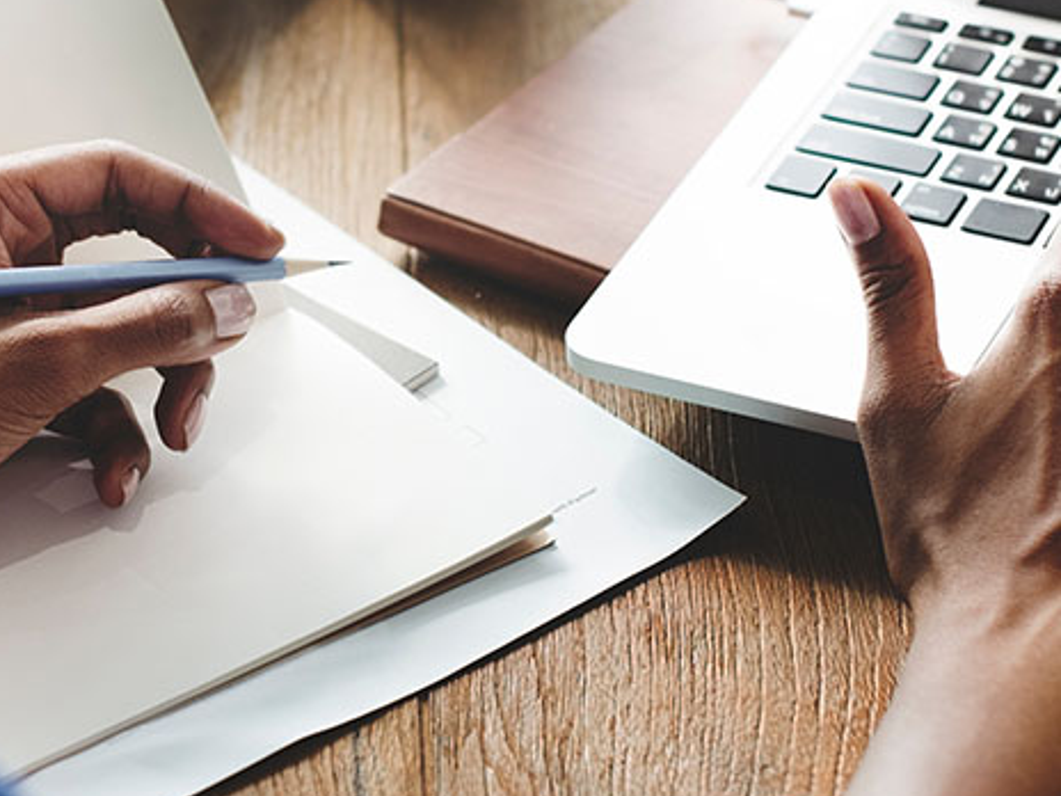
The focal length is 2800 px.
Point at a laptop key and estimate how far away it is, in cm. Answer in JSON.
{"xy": [867, 149], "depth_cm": 86.2}
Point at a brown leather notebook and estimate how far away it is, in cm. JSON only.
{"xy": [591, 138], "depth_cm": 92.8}
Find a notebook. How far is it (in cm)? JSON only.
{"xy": [37, 529], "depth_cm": 78.7}
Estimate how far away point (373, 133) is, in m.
0.972
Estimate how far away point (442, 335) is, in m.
0.865
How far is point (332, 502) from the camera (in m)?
0.792
